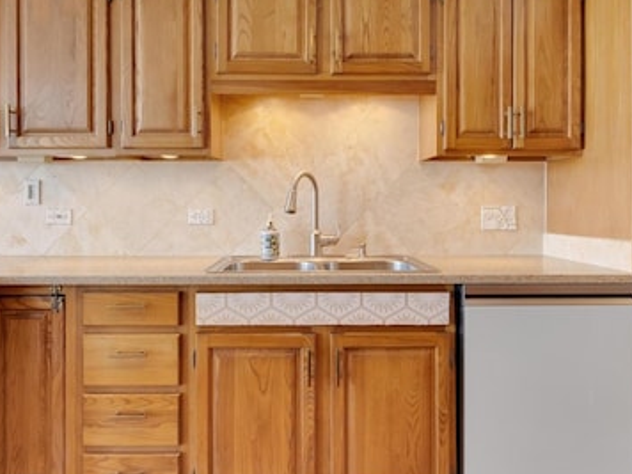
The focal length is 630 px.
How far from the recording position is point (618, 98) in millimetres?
2311

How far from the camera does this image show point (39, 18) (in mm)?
2517

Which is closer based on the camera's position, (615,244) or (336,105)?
(615,244)

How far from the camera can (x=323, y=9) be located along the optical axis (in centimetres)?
254

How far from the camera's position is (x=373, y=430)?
2260mm

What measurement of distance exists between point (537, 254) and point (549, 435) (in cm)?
97

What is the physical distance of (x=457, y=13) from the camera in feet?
8.32

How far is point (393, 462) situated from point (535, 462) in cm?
50

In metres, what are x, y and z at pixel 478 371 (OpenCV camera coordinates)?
(0.57, 0.47, 2.24)

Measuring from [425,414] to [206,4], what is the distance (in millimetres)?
1798

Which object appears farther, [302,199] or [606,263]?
[302,199]

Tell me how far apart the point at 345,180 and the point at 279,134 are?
0.37 meters

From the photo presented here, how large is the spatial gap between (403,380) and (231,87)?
1332mm

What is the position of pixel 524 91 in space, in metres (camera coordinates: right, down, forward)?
(0.85, -0.59, 2.56)

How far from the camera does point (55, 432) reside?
89.0 inches

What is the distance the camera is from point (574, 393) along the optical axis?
2245 millimetres

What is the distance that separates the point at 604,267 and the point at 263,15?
1.66m

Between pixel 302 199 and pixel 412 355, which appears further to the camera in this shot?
pixel 302 199

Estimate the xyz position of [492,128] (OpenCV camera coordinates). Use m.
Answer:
(0.72, -0.44, 2.57)

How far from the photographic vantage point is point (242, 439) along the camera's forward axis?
88.8 inches

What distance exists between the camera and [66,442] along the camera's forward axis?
2.26 metres
